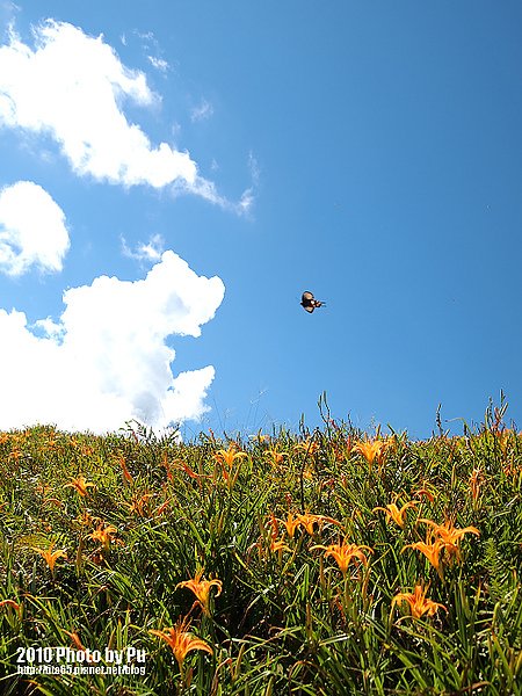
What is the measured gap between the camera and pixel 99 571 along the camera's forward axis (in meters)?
3.09

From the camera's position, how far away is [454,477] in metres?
3.25

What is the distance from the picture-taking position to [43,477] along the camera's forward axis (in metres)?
5.80

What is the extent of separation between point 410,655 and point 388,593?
272 mm

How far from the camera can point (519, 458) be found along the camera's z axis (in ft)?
12.2

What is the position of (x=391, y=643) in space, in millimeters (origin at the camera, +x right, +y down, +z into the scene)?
(445, 1006, 2049)

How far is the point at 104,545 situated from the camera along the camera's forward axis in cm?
312

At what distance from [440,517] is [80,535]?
202cm

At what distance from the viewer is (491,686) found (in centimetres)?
173

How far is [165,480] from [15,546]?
4.56 ft

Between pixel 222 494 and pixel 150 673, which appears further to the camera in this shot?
pixel 222 494

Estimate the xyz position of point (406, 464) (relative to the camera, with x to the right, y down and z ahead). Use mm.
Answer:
(936, 749, 3865)

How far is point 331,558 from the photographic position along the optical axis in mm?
2875

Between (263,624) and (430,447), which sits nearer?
(263,624)

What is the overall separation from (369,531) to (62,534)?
191 cm

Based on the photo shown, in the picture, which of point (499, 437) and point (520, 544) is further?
point (499, 437)

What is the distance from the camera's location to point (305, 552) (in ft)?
9.01

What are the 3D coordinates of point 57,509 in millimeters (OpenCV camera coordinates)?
(-1455, 1156, 4297)

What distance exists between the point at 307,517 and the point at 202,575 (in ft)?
1.83

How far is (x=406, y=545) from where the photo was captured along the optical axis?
2.39 metres

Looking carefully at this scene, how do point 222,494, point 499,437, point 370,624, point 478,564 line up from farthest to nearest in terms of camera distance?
point 499,437 → point 222,494 → point 478,564 → point 370,624

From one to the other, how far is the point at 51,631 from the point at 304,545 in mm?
1168

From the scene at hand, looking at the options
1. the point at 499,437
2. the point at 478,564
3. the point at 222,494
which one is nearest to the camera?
the point at 478,564
